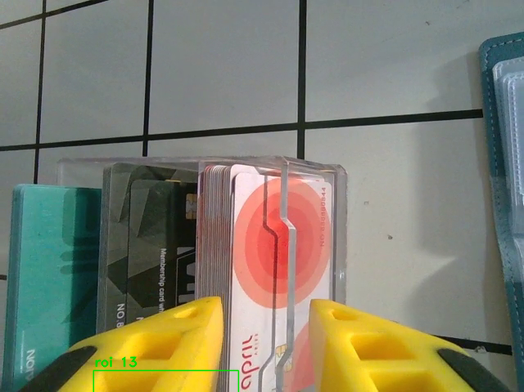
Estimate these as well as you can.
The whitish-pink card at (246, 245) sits 2.9cm from the gripper's fingertips.
